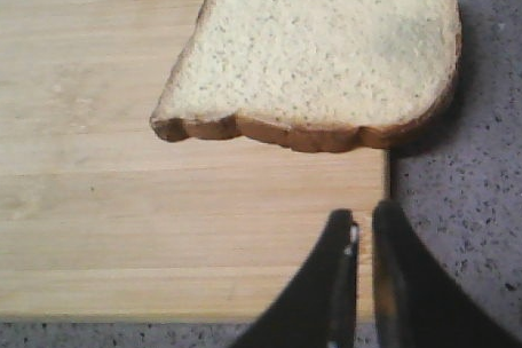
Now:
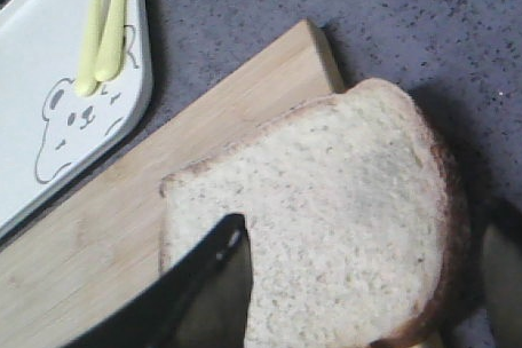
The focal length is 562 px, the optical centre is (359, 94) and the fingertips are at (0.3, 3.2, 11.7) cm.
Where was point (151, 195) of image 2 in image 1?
out of view
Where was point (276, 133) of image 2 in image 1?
out of view
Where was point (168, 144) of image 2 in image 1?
out of view
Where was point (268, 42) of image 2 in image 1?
out of view
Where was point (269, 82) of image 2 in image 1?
out of view
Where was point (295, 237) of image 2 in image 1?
[327, 44]
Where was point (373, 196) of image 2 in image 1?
[400, 45]
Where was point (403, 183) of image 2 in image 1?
[426, 47]
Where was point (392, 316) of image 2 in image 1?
[382, 117]
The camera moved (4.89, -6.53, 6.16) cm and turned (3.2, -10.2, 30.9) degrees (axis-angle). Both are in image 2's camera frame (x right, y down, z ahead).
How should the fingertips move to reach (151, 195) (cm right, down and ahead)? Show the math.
Same point in image 1: out of view, so can't triangulate
Estimated depth ≈ 30.2 cm
Right of the camera = (x - centre x) × depth / focal length = (151 - 359) × 30.2 / 562 = -11.2 cm
Down from the camera = (y - centre y) × depth / focal length = (195 - 94) × 30.2 / 562 = 5.4 cm
From the fingertips = (right, down, depth) - fingertips = (-11.2, 5.4, 30.2) - (0.3, 3.2, 11.7) = (-11.5, 2.2, 18.5) cm
If I closed now, would that point be between the fingertips? no
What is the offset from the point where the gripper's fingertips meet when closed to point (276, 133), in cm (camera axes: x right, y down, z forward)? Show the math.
Same point in image 1: out of view, so can't triangulate
Estimated depth ≈ 24.3 cm
Right of the camera = (x - centre x) × depth / focal length = (276 - 359) × 24.3 / 562 = -3.6 cm
Down from the camera = (y - centre y) × depth / focal length = (133 - 94) × 24.3 / 562 = 1.7 cm
From the fingertips = (right, down, depth) - fingertips = (-3.6, 1.7, 24.3) - (0.3, 3.2, 11.7) = (-3.9, -1.5, 12.6) cm
If I closed now, would that point be between the fingertips? no
